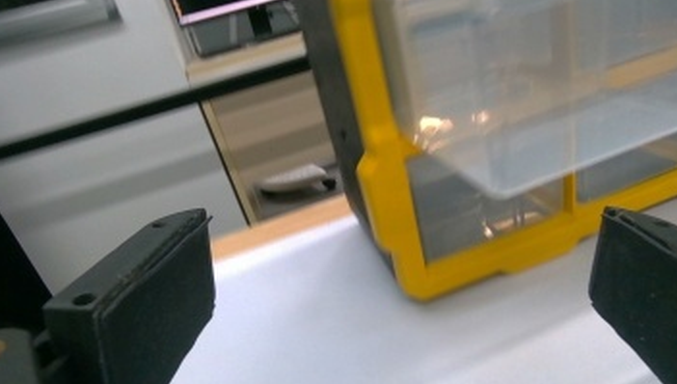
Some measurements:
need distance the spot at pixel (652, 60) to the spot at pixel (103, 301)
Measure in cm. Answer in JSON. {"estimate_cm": 20.4}
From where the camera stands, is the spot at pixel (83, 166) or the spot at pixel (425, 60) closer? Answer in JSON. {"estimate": "spot at pixel (425, 60)"}
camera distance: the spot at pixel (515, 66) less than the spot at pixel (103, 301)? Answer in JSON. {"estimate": false}
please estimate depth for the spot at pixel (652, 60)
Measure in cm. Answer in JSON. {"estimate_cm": 16.5}
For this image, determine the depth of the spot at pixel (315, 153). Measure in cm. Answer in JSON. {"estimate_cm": 147.8}
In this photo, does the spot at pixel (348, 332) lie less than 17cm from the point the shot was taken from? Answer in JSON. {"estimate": false}
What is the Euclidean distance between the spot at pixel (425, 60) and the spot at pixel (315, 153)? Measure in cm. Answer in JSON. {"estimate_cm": 130.2}
